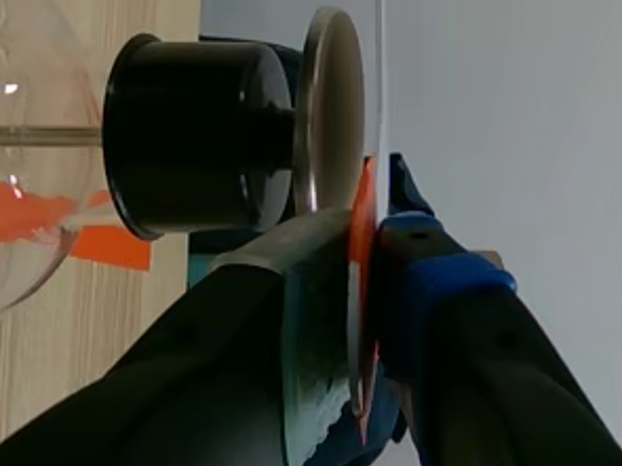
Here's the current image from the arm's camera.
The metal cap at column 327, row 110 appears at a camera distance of 147 millimeters.
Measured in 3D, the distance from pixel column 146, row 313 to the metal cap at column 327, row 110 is 342 millimeters.
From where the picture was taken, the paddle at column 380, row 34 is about 953 millimeters away.
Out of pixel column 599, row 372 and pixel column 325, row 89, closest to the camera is pixel column 325, row 89.
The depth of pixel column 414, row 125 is 1022 millimeters.
